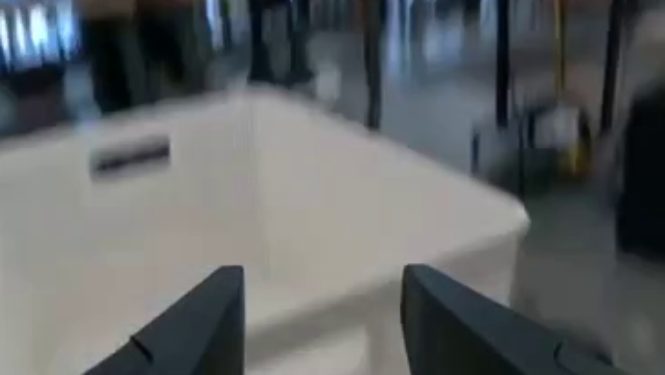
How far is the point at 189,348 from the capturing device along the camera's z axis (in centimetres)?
7.0

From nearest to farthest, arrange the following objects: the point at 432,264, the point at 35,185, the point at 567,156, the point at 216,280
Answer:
the point at 216,280 → the point at 432,264 → the point at 35,185 → the point at 567,156

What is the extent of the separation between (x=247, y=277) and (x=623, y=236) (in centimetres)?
193.8

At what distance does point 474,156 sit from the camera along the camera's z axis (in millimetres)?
2848

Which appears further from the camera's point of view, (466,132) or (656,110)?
(466,132)

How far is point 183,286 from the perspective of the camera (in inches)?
24.80

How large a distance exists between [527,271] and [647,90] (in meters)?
0.71

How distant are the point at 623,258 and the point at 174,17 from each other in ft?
6.89

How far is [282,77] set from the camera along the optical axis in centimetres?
207.0

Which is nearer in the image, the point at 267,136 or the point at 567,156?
the point at 267,136

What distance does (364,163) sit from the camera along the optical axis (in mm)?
472

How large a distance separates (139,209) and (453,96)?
3.15 metres

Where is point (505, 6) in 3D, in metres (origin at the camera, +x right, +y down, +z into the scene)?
(0.820, -0.873, 2.949)

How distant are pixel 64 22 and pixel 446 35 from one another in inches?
88.75

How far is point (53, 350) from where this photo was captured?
0.57 metres

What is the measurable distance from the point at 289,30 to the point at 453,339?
2.05 m

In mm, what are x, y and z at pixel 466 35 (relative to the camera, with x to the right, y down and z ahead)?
(798, -919, 3683)

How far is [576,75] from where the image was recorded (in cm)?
297.3

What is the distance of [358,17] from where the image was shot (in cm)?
321.5

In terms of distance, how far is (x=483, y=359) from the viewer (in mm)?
76

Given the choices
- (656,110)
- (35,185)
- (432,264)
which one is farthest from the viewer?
(656,110)

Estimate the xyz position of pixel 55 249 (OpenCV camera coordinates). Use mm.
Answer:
(-269, 60, 544)

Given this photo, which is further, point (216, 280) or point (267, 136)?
point (267, 136)
